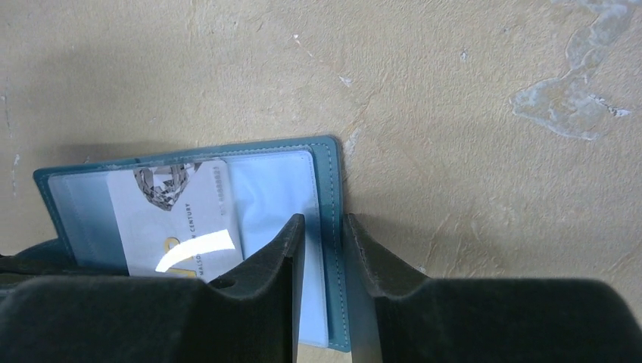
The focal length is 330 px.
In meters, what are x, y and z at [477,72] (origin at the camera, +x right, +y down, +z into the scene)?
(0.056, -0.043, 0.122)

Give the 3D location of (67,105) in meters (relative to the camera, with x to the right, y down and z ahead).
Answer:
(-0.141, -0.045, 0.177)

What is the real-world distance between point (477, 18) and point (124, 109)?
0.551ft

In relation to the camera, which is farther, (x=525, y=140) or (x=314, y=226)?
(x=314, y=226)

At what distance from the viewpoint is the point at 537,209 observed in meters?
0.130

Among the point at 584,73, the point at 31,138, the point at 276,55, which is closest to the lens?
the point at 584,73

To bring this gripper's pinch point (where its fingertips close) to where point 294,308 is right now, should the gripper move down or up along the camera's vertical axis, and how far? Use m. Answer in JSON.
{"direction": "down", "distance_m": 0.021}

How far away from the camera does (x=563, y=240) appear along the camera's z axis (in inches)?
5.14

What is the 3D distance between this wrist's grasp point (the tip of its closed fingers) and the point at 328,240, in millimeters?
10

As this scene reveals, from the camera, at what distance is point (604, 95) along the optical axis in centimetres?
11.4

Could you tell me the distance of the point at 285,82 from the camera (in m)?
0.142

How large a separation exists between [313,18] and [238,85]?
0.144 feet

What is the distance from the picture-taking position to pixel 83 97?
173 mm

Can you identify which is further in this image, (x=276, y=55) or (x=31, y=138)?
(x=31, y=138)

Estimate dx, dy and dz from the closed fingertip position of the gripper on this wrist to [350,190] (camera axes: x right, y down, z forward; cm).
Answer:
(1.2, -1.3, -0.1)

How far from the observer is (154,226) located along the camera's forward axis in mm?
157

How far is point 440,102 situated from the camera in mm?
128

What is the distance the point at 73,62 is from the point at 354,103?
5.89 inches

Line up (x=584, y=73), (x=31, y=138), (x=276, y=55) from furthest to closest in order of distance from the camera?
(x=31, y=138)
(x=276, y=55)
(x=584, y=73)

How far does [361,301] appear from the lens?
7.5cm

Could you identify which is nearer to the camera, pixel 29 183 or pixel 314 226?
pixel 314 226

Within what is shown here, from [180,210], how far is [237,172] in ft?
0.107

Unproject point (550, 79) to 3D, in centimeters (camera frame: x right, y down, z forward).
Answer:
(8.0, -3.9, 11.7)

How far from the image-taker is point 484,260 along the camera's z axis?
0.464 ft

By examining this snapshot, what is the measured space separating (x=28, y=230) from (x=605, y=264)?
31.9 centimetres

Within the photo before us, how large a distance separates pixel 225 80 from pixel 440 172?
10.3cm

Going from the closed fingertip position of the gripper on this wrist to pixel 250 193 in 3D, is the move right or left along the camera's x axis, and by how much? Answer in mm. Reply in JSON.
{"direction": "left", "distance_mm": 35}
